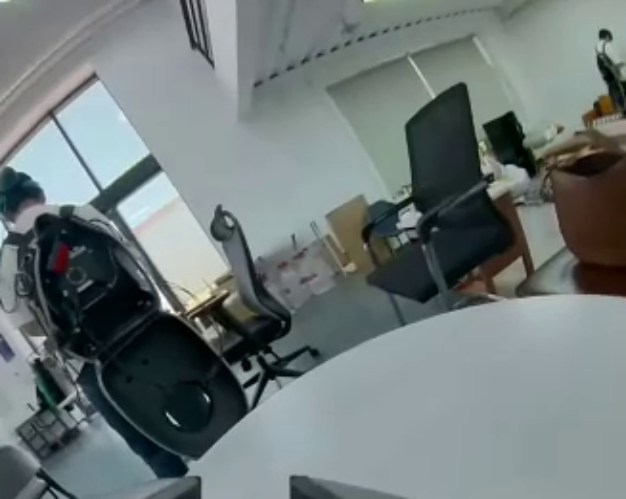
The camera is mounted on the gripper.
The photo places the spot at pixel <198, 239> at a depth of 13 ft.
In camera coordinates, the spot at pixel <314, 157> has a depth of 13 ft.
The spot at pixel <69, 438> appears at a camera distance of 9 ft.
Between the spot at pixel <123, 184> and the spot at pixel <324, 348>, the one lying at greater depth is the spot at pixel <123, 184>.
The scene depth at the spot at pixel <469, 247> is 3 ft.
The real-world distance between the spot at pixel <69, 438> and the spot at pixel <198, 239> is approximately 12 ft.
